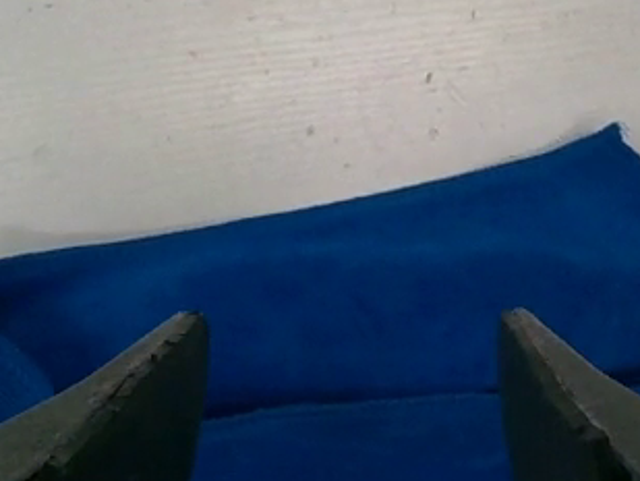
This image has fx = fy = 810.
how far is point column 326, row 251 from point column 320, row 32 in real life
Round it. I'd say 3 in.
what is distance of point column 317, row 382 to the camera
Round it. I'd estimate 10 in.
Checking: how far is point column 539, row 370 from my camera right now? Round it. Close to 4 in.
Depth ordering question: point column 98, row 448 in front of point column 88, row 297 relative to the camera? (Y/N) Y
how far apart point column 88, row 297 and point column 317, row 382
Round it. Around 3 in, point to point.
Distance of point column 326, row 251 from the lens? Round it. 10 in.
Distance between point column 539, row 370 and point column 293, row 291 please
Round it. Straight line: 6 in.
